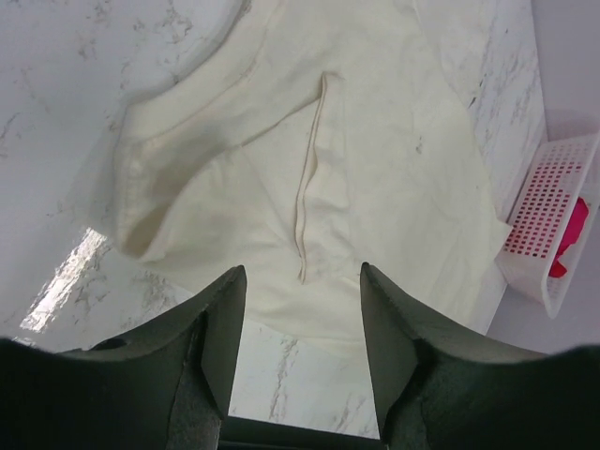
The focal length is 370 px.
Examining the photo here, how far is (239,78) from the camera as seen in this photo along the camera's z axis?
10.12 inches

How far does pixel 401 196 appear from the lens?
436 millimetres

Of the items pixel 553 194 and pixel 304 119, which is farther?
pixel 553 194

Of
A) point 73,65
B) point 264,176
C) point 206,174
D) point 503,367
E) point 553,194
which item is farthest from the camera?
point 553,194

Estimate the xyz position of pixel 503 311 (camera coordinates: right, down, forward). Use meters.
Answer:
(0.480, 0.205, 0.879)

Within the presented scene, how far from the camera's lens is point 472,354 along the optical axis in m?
0.06

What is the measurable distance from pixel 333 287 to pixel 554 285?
68.7 centimetres

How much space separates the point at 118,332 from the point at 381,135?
297 millimetres

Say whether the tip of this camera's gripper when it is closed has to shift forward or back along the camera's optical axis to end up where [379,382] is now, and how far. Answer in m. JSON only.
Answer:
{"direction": "back", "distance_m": 0.039}

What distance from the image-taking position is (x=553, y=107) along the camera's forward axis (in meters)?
0.73

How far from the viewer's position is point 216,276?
0.28 meters

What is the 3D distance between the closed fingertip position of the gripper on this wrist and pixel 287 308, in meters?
0.21

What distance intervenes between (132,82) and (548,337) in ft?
3.09

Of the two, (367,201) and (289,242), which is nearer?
(289,242)

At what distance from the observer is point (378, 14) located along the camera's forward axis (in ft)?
1.11

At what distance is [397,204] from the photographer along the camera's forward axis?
43.4 centimetres

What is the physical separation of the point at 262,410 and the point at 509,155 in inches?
23.61

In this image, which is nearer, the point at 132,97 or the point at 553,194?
the point at 132,97

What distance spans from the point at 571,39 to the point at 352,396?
2.156 ft

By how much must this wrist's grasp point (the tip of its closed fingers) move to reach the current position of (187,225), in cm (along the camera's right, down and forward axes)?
(-8.1, -1.9, 10.7)

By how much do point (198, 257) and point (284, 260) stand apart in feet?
0.28

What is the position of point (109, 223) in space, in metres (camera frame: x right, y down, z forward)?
(-0.119, -0.002, 0.221)

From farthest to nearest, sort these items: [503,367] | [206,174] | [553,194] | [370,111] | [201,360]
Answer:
[553,194] > [370,111] > [206,174] > [201,360] > [503,367]

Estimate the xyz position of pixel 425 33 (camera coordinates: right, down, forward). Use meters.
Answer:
(0.130, -0.210, 0.396)

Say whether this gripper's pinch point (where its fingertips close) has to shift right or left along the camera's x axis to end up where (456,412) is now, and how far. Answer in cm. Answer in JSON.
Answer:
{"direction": "right", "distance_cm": 2.6}

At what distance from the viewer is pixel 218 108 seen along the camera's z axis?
252mm

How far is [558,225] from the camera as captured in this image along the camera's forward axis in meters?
0.66
